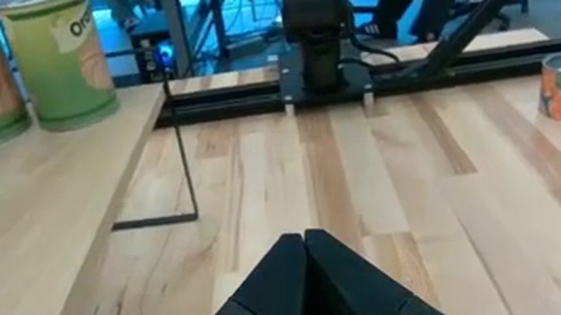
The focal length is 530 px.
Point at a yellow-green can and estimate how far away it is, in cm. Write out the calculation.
Position in the image: (44, 15)
Endpoints: (19, 70), (100, 43)
Apparent size = √((100 − 19)² + (70 − 43)²) = 85 px
Actual size ≈ 6.2 cm
Distance from the camera = focal length × actual size ÷ apparent size = 530 × 6.2 ÷ 85 = 38.7 cm
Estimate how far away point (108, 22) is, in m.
3.782
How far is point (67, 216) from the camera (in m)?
0.300
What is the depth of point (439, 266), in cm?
43.1
